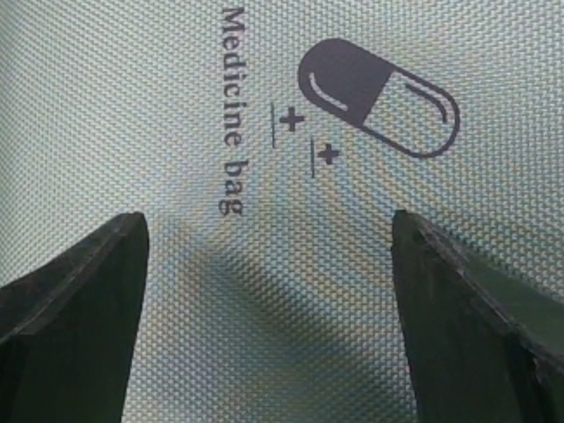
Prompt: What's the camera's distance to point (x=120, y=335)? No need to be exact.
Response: 5 in

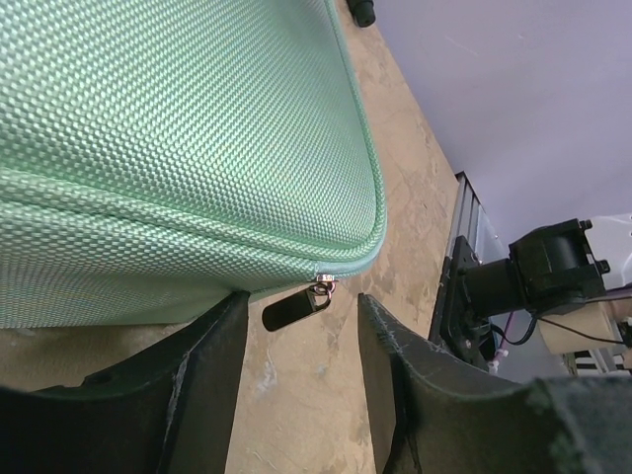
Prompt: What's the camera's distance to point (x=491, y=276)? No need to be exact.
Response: 18 in

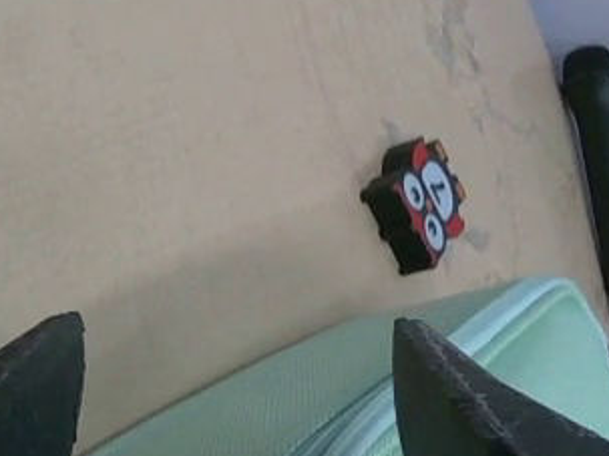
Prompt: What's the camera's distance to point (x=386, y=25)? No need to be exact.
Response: 17 in

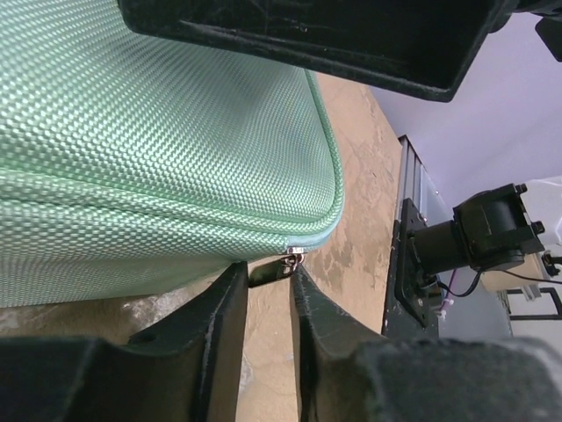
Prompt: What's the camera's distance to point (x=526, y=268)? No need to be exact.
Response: 28 in

